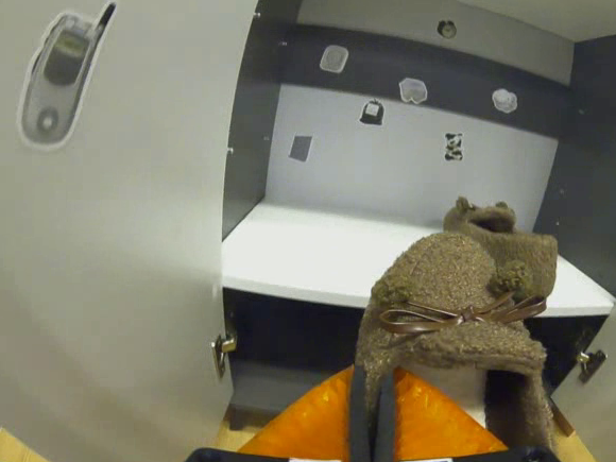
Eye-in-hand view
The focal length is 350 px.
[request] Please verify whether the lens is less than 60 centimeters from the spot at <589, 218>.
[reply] Yes.
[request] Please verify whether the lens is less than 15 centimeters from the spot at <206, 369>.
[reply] No.
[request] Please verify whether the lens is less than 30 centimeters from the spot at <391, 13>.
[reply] No.
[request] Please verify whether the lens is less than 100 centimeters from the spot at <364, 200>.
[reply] Yes.
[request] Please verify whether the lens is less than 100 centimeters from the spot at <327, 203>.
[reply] Yes.
